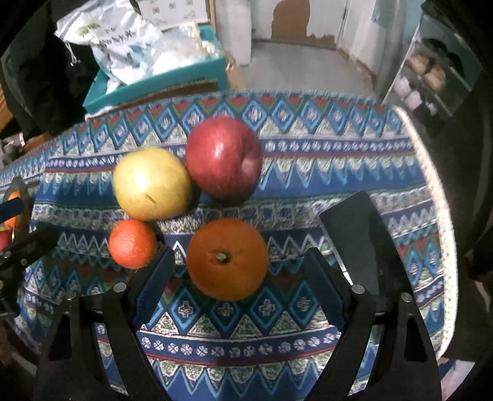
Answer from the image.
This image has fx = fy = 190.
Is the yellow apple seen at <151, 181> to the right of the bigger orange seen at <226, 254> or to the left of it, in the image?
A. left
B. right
A
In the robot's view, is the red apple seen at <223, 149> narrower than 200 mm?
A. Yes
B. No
A
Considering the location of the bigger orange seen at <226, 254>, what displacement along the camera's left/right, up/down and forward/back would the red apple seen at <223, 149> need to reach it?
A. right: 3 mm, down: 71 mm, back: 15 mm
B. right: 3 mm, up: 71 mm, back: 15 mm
A
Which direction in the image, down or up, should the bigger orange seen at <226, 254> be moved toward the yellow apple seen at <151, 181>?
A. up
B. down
A
